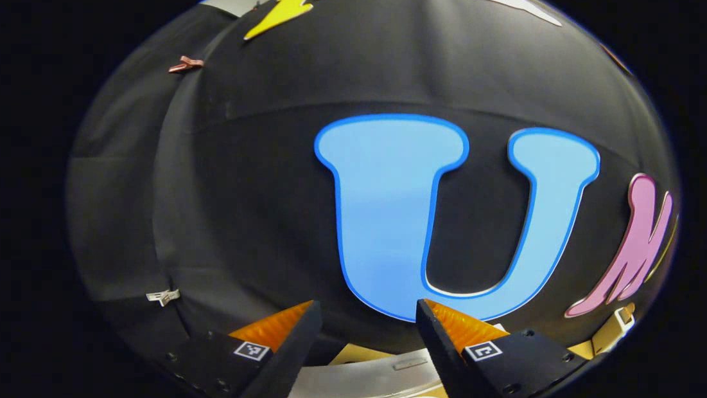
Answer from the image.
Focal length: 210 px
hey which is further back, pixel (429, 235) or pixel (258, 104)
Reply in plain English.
Farther: pixel (258, 104)

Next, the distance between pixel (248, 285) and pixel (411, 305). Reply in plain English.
Approximately 37.5 centimetres.

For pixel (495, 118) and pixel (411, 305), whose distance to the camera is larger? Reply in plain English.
I think pixel (411, 305).

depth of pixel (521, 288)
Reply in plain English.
Around 17.8 centimetres.

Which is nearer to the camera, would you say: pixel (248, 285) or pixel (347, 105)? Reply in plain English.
Closer: pixel (347, 105)

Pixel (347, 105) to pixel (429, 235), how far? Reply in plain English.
~20.0 centimetres

